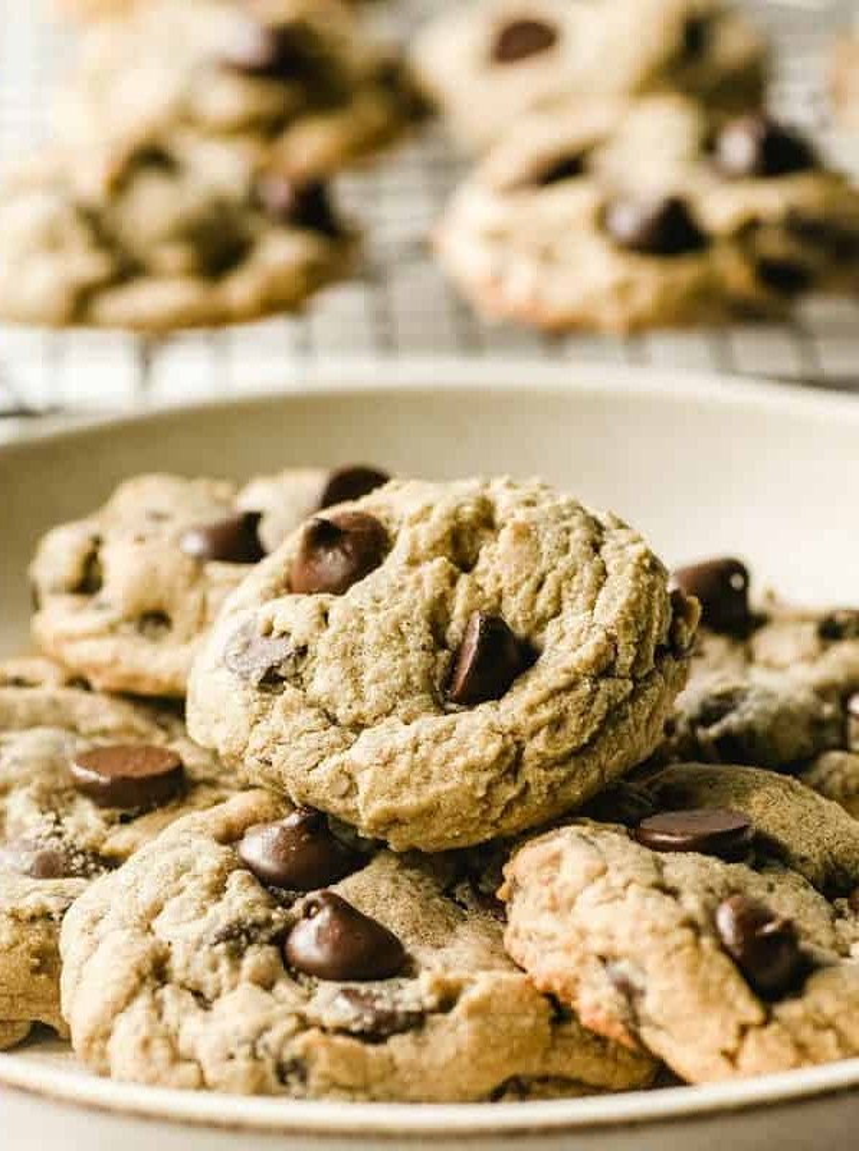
How much does the cookie near <312, 973> measure along its longest side? Roughly is fine.
Answer:
65 mm
What's the real length of the chocolate chip near <298, 852>, longest dimension? Roughly is fine.
Answer:
14 mm
Estimate the true distance between the cookie near <312, 973> and the chocolate chip near <298, 852>. Roughly is fine.
Answer:
17 mm
Report the depth value at the cookie near <312, 973>. Roughly is fine.
Answer:
305 mm
